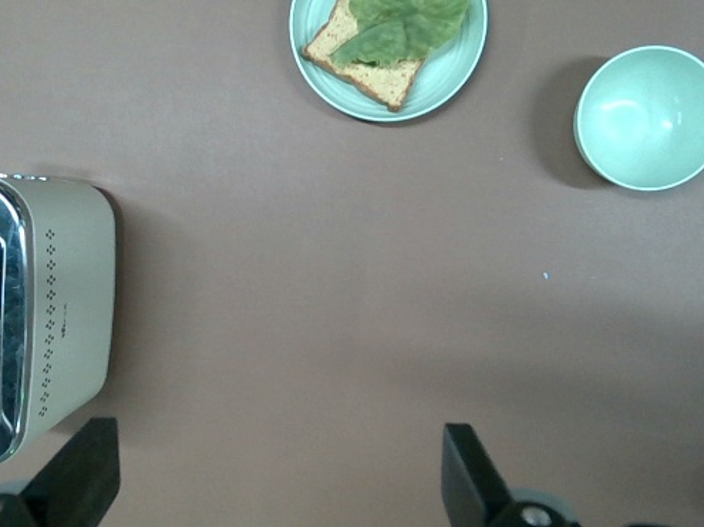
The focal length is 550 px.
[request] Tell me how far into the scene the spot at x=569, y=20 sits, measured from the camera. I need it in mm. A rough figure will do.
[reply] About 579 millimeters.
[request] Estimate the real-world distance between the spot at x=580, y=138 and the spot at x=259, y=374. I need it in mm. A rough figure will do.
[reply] About 416 millimeters.
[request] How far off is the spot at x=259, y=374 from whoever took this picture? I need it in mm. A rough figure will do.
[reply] About 619 millimeters.
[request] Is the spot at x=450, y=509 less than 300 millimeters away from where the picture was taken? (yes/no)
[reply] Yes.
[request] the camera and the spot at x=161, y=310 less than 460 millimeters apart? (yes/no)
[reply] No.
